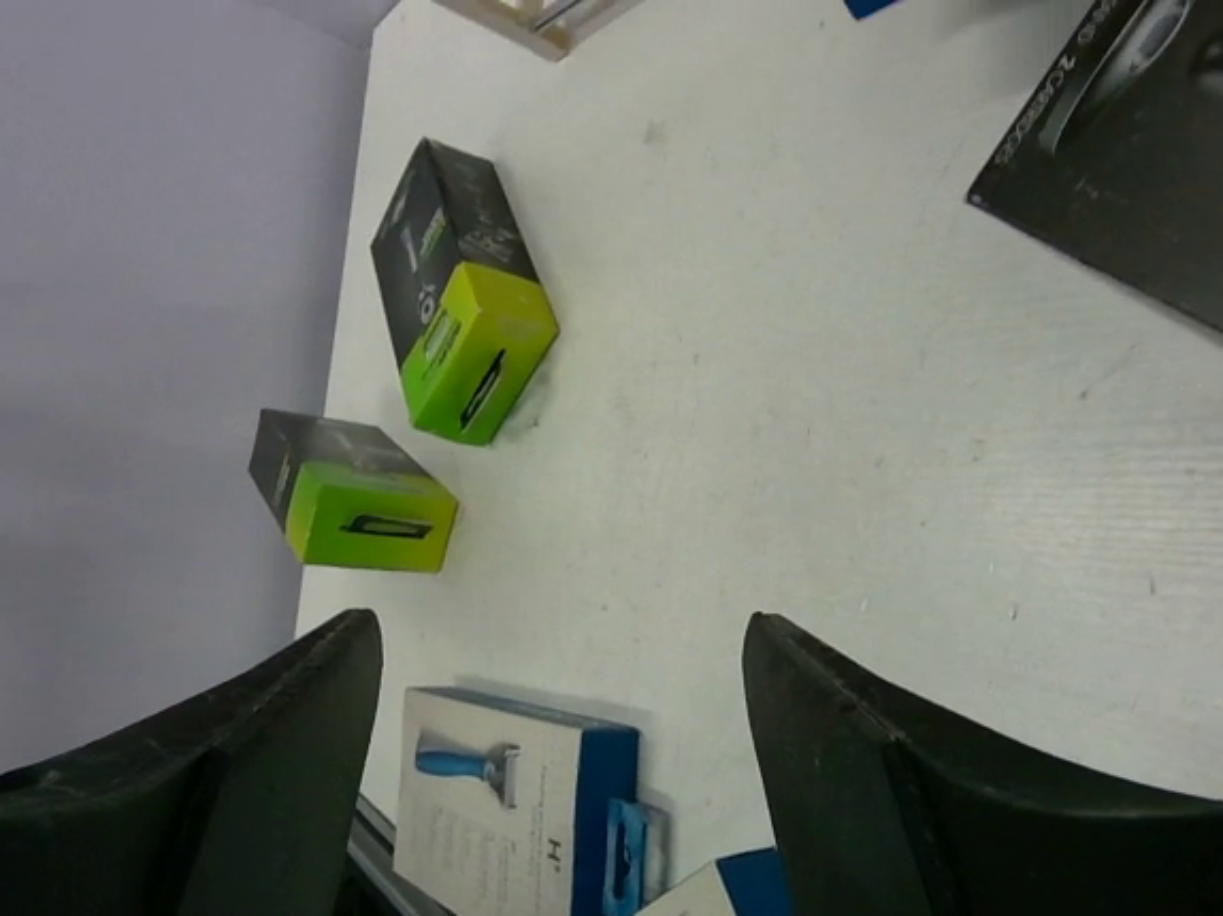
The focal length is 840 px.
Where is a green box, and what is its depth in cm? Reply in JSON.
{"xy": [465, 303], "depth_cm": 47.6}
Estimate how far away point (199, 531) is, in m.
0.816
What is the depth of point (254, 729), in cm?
9.3
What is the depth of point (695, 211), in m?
0.403
